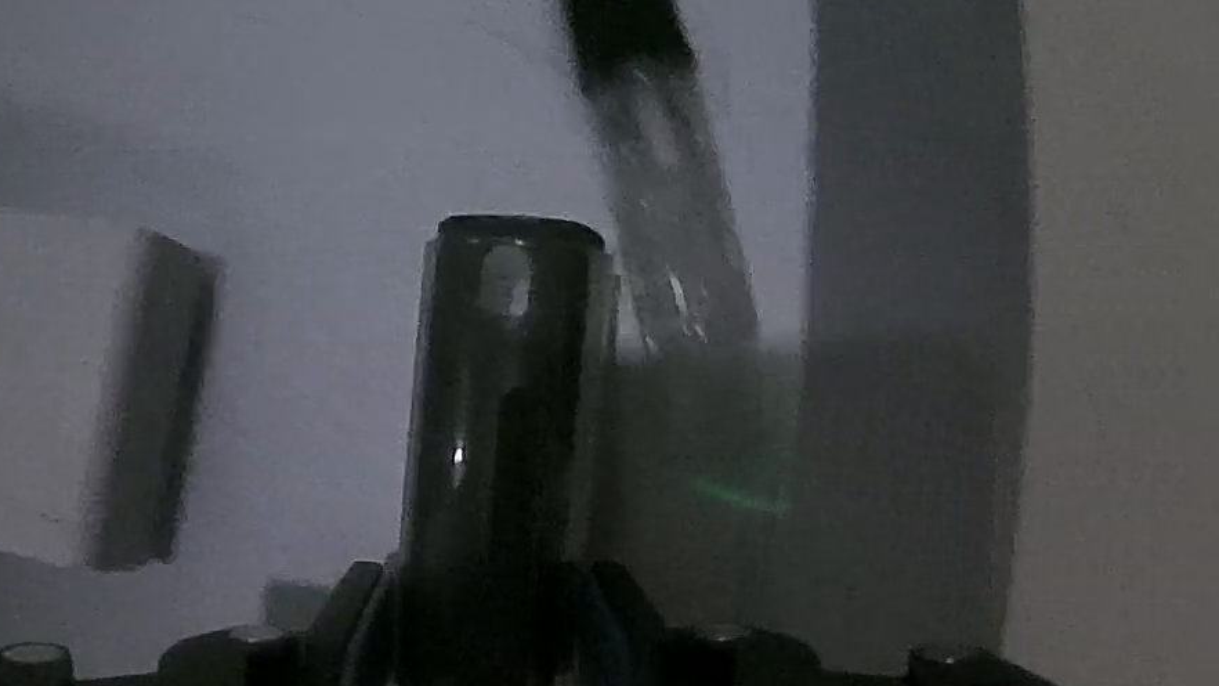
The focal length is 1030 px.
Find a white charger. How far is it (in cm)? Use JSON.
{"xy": [11, 383], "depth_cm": 17.2}
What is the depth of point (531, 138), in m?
0.20
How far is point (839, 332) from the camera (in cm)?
19.3
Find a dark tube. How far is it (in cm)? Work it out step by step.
Pixel: (498, 494)
Edge pixels: (406, 501), (576, 517)
Size in the image = √((576 − 406)² + (517 − 501)²) = 171 px
Real size ≈ 2.3 cm
Depth = focal length × real size ÷ size in the image = 1030 × 2.3 ÷ 171 = 13.9 cm
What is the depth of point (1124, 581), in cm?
19.3
